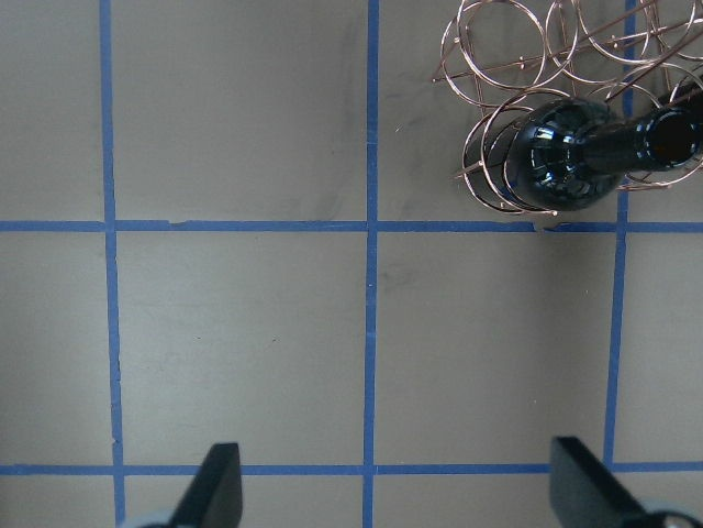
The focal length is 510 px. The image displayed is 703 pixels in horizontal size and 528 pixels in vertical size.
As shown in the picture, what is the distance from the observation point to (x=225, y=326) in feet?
1.586

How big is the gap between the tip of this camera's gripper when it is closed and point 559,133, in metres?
0.228

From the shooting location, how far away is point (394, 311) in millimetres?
485

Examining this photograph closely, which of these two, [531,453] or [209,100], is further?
[531,453]

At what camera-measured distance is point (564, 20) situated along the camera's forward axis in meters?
0.463

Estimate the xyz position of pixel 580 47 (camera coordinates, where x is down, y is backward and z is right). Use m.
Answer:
(-0.194, -0.462, 0.203)

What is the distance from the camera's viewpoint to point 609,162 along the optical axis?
261mm

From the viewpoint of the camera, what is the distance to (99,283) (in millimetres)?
477

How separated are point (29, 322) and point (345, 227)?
12.35 inches

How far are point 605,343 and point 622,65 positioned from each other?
26.2 centimetres

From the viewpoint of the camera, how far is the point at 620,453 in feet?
1.647

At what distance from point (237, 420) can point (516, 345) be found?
0.279 meters

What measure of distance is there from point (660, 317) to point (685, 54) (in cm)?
24.7

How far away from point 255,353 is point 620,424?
14.34 inches

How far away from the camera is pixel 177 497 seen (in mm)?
500

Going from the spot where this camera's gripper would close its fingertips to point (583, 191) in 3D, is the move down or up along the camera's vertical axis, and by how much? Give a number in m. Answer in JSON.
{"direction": "up", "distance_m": 0.102}

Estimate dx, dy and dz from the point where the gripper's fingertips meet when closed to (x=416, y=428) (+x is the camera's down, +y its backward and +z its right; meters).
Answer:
(0.104, -0.336, 0.047)

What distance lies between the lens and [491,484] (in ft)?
1.650

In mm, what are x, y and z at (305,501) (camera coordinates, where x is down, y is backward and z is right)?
(238, -502, -51)

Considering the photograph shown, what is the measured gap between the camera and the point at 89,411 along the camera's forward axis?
48.9 cm

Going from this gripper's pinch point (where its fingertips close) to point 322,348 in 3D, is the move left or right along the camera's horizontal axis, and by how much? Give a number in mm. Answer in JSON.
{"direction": "left", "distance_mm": 45}

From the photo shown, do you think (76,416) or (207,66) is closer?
(207,66)

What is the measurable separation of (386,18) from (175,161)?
0.762ft

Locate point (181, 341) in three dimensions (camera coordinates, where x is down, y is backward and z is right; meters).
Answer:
(0.077, -0.484, -0.168)
